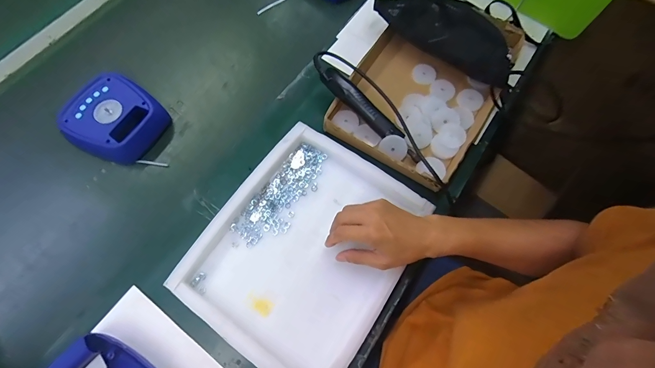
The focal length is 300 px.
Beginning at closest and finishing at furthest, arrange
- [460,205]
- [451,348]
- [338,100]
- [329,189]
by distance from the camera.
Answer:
[451,348] → [329,189] → [338,100] → [460,205]

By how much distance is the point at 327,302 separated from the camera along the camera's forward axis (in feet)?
1.554

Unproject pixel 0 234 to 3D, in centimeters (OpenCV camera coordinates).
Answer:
(-60.3, 9.3, 54.1)

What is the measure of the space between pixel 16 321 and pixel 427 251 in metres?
0.656

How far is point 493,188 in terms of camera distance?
1.074m

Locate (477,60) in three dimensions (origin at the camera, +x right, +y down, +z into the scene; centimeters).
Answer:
(29.6, -24.6, 61.9)

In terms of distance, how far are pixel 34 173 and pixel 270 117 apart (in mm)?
484

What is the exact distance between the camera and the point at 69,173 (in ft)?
1.881

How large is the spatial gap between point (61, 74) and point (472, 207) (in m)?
1.209

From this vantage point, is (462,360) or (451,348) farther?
(451,348)

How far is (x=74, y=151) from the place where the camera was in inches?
23.25

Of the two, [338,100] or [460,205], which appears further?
[460,205]

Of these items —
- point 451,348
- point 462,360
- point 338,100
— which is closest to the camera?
point 462,360

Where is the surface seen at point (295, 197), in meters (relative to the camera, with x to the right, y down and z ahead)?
(-0.057, 0.024, 0.533)

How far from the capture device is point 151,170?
56.9cm

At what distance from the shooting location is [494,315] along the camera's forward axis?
0.392 metres

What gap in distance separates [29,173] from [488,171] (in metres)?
1.232

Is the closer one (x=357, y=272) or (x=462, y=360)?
(x=462, y=360)

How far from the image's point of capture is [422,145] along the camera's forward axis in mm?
595

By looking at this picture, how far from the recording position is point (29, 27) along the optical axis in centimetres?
108.1

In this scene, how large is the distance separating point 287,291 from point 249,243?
0.099 meters

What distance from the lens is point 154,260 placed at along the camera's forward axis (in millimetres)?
510

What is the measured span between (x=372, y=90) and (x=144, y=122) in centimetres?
44.0
